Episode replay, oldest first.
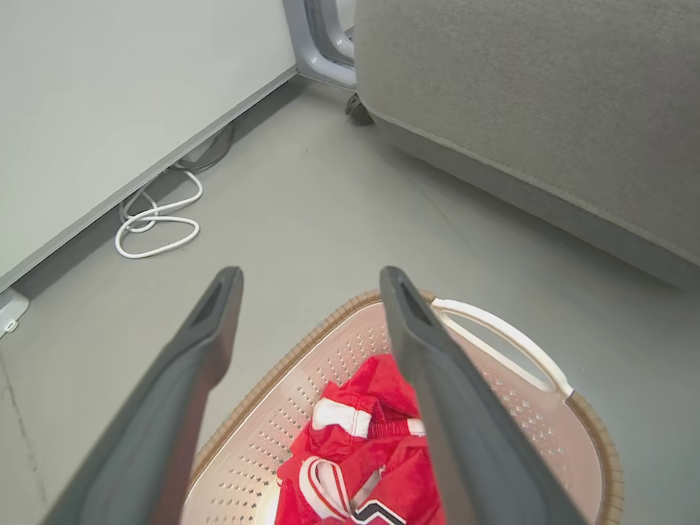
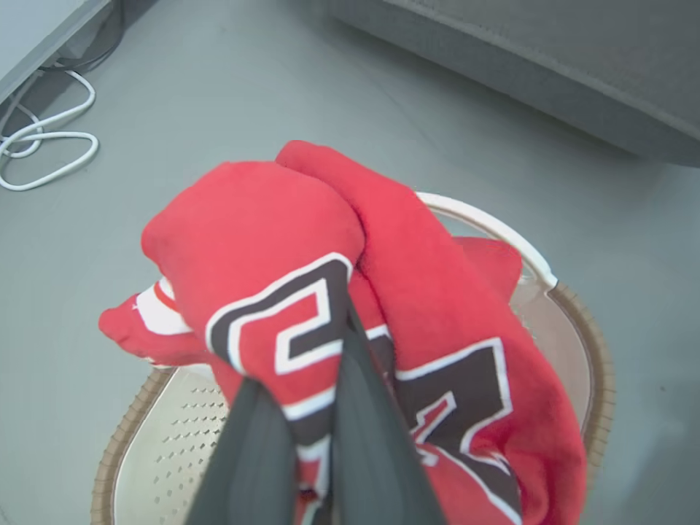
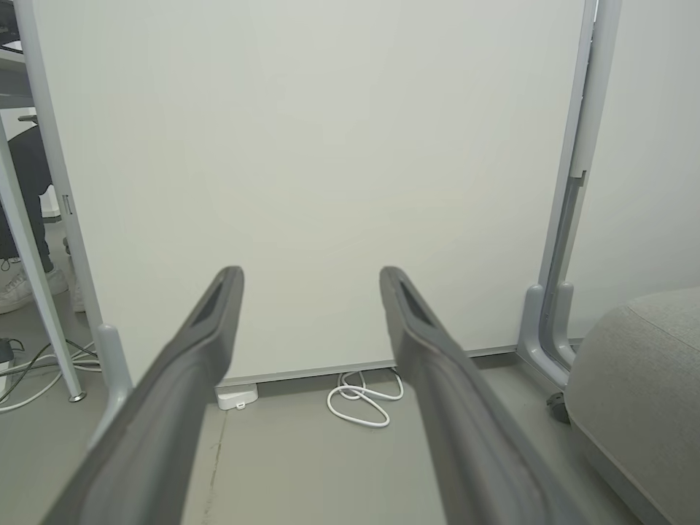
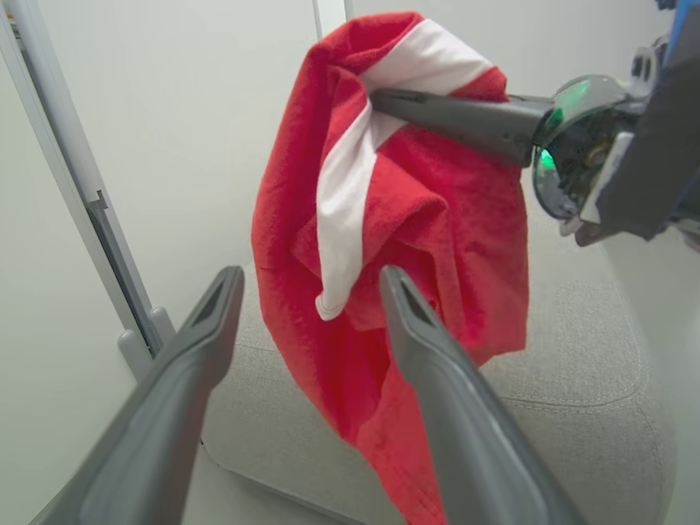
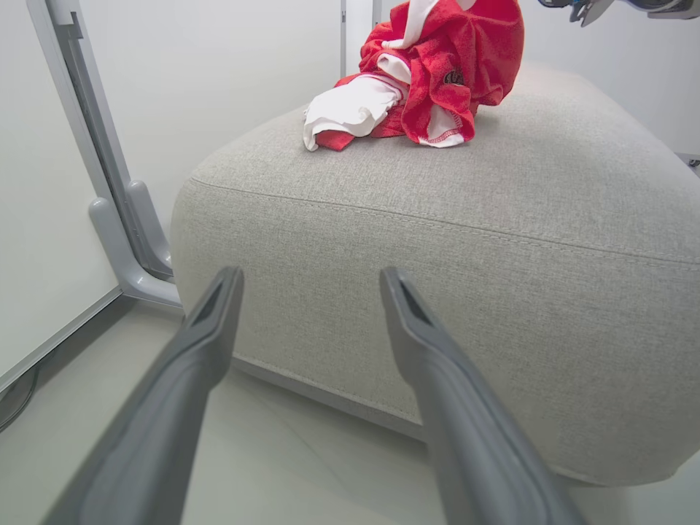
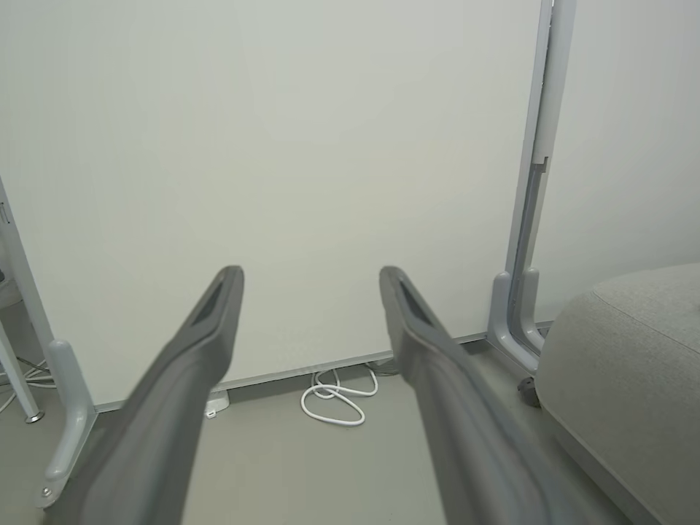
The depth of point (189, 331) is 3.0 inches.
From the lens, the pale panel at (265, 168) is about 24.5 inches away.
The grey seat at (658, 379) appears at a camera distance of 18.2 inches.
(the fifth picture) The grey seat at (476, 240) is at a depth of 11.0 inches.
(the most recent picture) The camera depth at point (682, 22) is 29.1 inches.
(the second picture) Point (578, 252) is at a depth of 15.5 inches.
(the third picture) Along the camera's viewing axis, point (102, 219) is 24.4 inches out.
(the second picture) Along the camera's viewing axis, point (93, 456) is 13.4 inches out.
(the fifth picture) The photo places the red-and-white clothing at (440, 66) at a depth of 13.1 inches.
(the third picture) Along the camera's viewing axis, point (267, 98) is 23.8 inches out.
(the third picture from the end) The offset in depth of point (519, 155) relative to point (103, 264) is -18.1 inches.
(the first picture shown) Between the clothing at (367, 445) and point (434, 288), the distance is 9.1 inches.
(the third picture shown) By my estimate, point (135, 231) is 25.2 inches from the camera.
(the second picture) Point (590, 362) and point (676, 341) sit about 9.0 inches from each other.
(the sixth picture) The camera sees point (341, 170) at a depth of 26.2 inches.
